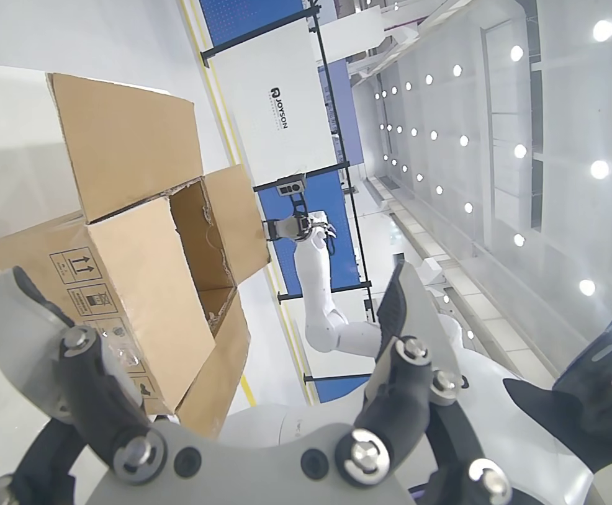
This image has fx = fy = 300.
Say the depth of pixel (172,265).

Roughly 0.35 meters.

Say the depth of pixel (12,306).

Roughly 0.07 meters.

Say the depth of pixel (372,183).

Roughly 7.35 meters.

Say the depth of pixel (325,182).

Roughly 3.26 meters.

